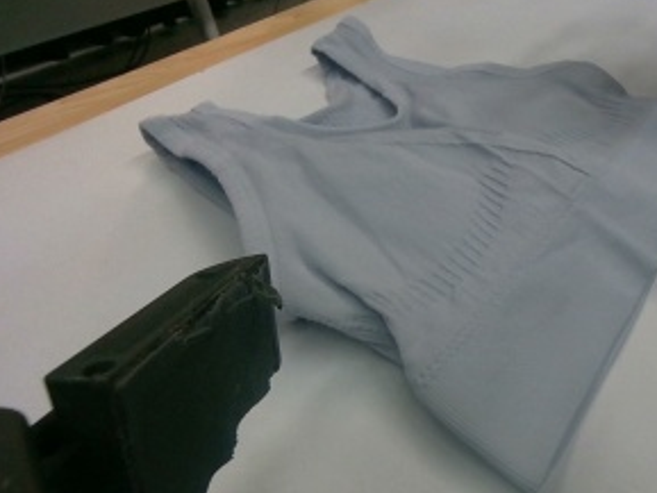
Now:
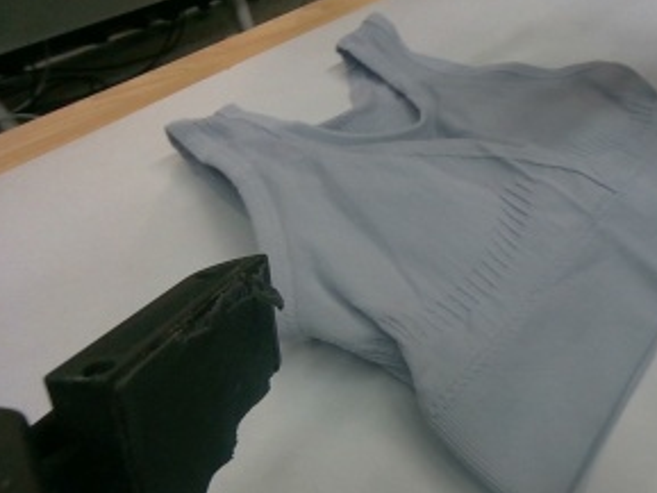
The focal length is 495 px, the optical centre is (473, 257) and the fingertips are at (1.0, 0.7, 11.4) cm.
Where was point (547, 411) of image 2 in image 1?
[532, 379]
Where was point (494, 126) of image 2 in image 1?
[470, 118]
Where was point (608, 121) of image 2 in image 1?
[579, 115]
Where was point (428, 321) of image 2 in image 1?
[413, 297]
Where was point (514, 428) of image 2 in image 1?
[501, 395]
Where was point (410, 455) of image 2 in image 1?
[399, 428]
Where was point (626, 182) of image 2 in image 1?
[600, 167]
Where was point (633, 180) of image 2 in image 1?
[606, 165]
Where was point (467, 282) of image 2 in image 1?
[449, 261]
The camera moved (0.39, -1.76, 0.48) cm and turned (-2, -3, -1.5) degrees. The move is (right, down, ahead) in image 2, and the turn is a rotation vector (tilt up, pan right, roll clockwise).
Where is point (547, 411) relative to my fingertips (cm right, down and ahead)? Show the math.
In image 1: (532, 379)
Lens distortion: small
Without the rotation = (532, 379) rotated by (2, 3, 1.5) degrees = (555, 363)
Disparity in y = 363 - 411 = -48 px
Pixels from centre = 363 - 257 = 106 px
Depth = (focal length * move down - pixels from centre * move ahead) / disparity = (495 * (-1.76) - 106 * 0.48) / (-48) = (-871.2 - 50.88) / (-48) = -922.08 / (-48) = 19.2 cm
Right of the camera = (x - centre x) * depth / focal length = (547 - 473) * 19.2 / 495 = 2.9 cm
Down from the camera = (y - centre y) * depth / focal length = (411 - 257) * 19.2 / 495 = 6.0 cm
Offset = (right, down, depth) - fingertips = (2.9, 6.0, 19.2) - (1.0, 0.7, 11.4) = (1.9, 5.3, 7.8) cm
Between the fingers? no
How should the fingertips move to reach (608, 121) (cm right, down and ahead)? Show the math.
In image 1: (579, 115)
Lens distortion: small
Without the rotation = (579, 115) rotated by (2, 3, 1.5) degrees = (612, 97)
Disparity in y = 97 - 121 = -24 px
Pixels from centre = 97 - 257 = -160 px
Depth = (focal length * move down - pixels from centre * move ahead) / disparity = (495 * (-1.76) - (-160) * 0.48) / (-24) = (-871.2 - (-76.8)) / (-24) = -794.4 / (-24) = 33.1 cm
Right of the camera = (x - centre x) * depth / focal length = (608 - 473) * 33.1 / 495 = 9.0 cm
Down from the camera = (y - centre y) * depth / focal length = (121 - 257) * 33.1 / 495 = -9.1 cm
Offset = (right, down, depth) - fingertips = (9.0, -9.1, 33.1) - (1.0, 0.7, 11.4) = (8.0, -9.8, 21.7) cm
Between the fingers? no
